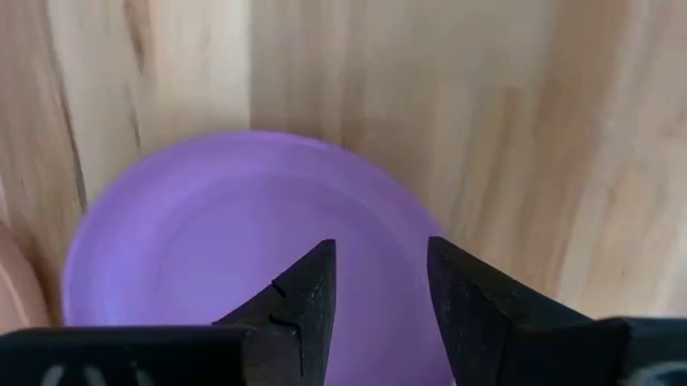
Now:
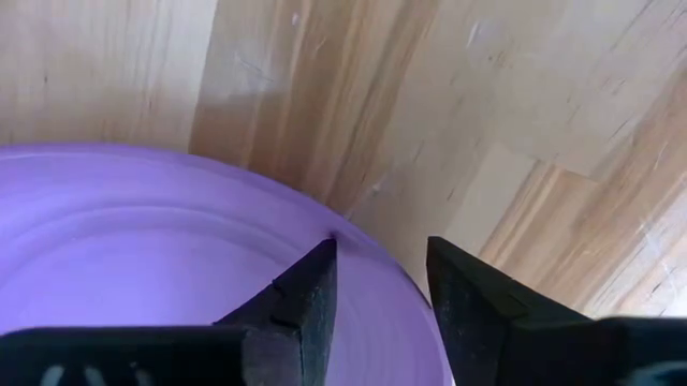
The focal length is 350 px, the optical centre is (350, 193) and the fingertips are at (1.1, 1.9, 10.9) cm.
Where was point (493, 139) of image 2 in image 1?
[438, 83]
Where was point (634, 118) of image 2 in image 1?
[544, 37]
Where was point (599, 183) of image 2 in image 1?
[537, 94]
